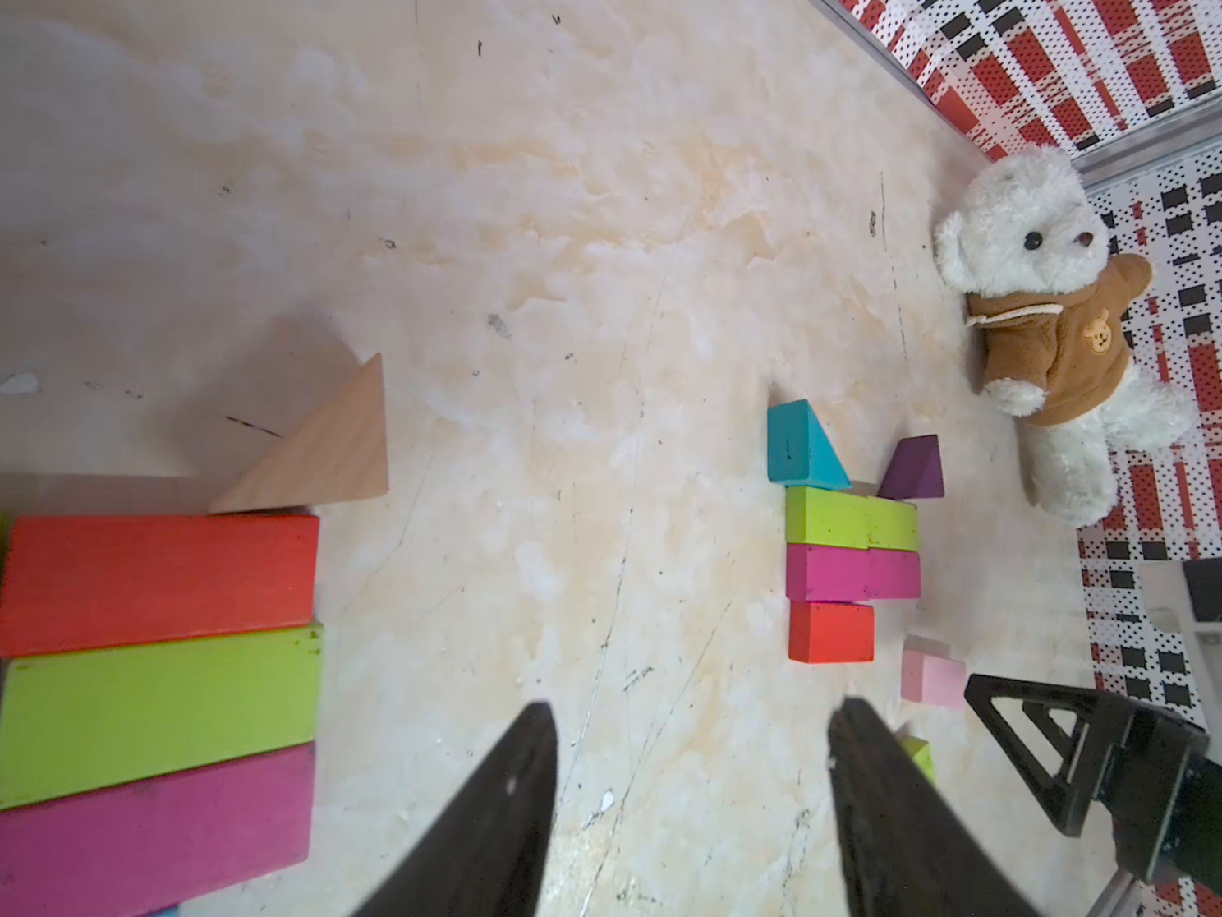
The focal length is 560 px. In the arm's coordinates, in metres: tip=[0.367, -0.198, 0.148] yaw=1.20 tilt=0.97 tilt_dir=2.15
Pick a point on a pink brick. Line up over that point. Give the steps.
Pink brick: pixel (933, 675)
Going straight down, the gripper lands at: (445, 654)
Gap right in the picture ≈ 0.309 m
Gap up in the picture ≈ -0.034 m
Picture right, in the arm's axes = (cos(yaw), sin(yaw)) = (cos(1.20), sin(1.20)) = (0.362, 0.932)
Picture up, in the arm's axes = (-sin(yaw), cos(yaw)) = (-0.932, 0.362)
Move = gap right × picture right + gap up × picture up = 0.309 × (0.362, 0.932) + (-0.034) × (-0.932, 0.362) = (0.144, 0.276) m
Target = tip + move = (0.367, -0.198) + (0.144, 0.276) = (0.511, 0.078) m
Length of the move = √(0.144² + 0.276²) = 0.311 m
Lined up to begin with (within 0.02 m)? 0.311 ≥ 0.02, so no
